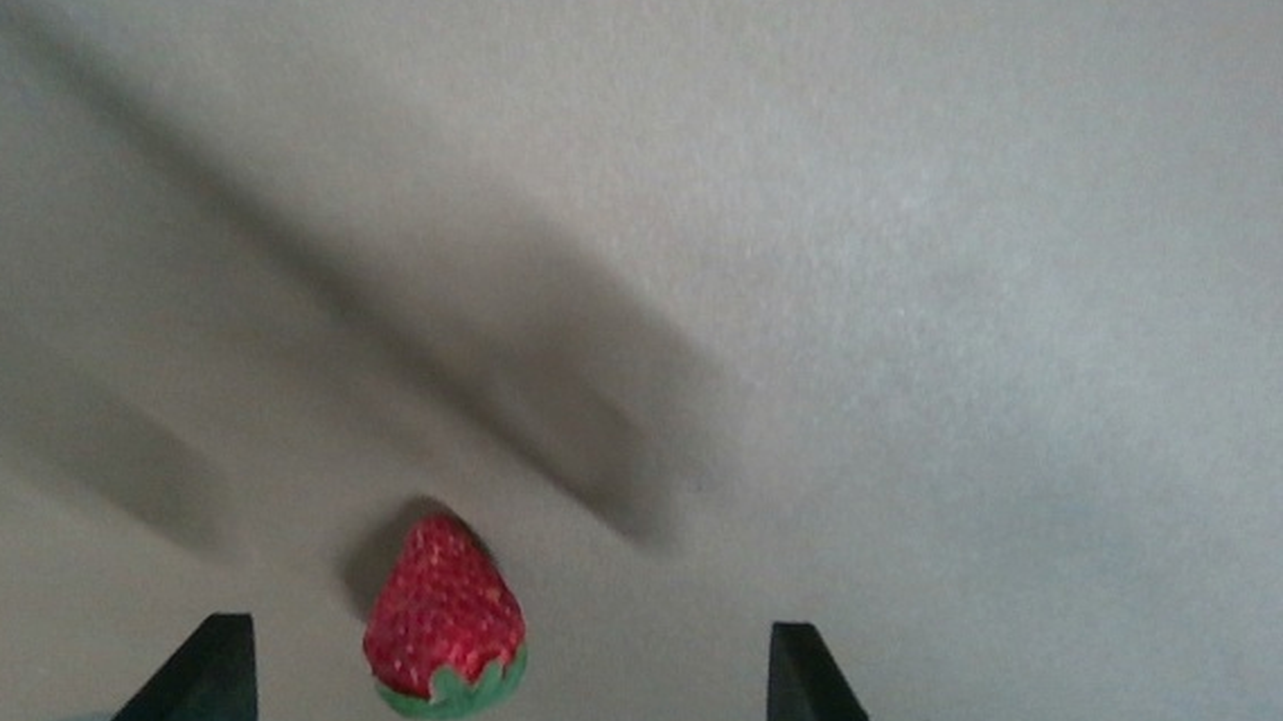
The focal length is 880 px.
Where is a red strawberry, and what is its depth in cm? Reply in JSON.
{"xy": [443, 645], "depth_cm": 15.8}
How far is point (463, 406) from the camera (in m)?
0.17
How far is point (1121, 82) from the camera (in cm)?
15.1
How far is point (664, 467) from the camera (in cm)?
17.2
